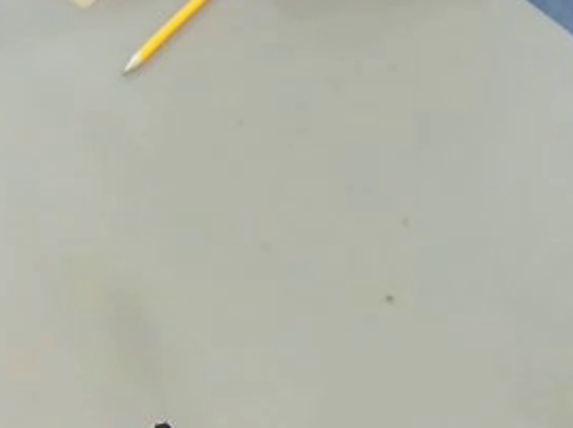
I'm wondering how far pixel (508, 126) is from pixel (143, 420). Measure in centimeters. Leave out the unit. 30.7
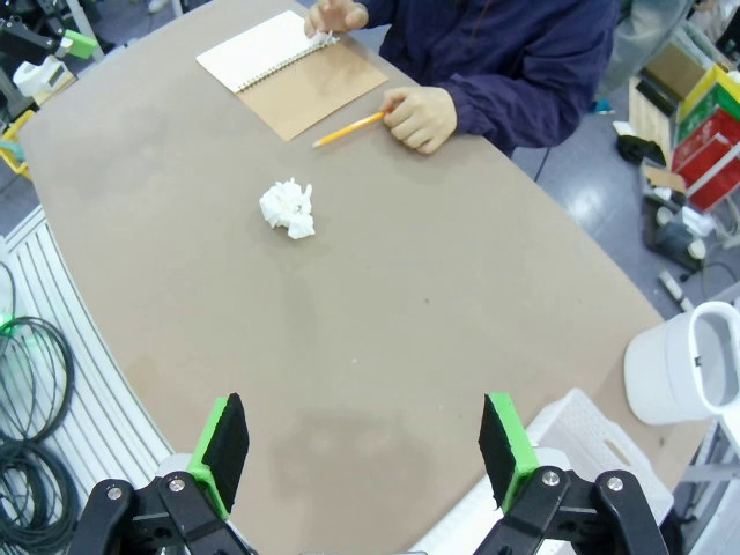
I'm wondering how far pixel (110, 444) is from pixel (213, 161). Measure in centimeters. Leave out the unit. 46.6
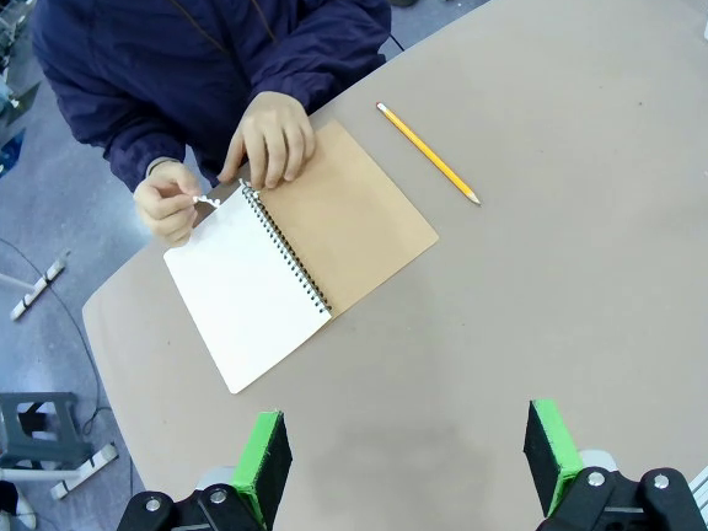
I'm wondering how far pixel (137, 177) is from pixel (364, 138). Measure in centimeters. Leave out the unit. 32.1
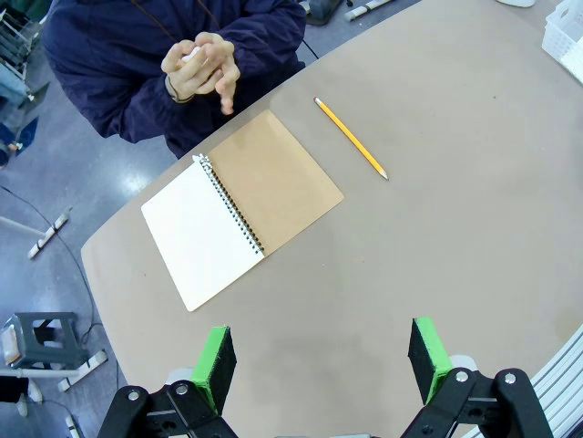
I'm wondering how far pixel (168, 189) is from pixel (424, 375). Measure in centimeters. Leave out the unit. 51.2
